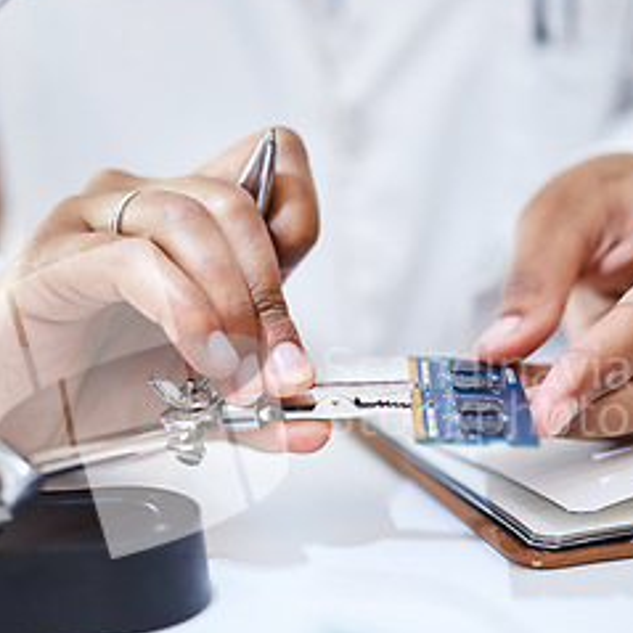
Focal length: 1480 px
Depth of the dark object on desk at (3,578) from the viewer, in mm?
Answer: 405
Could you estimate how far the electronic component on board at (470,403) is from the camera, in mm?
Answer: 459
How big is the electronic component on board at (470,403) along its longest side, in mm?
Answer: 40
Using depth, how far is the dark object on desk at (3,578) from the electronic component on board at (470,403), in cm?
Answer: 15.2
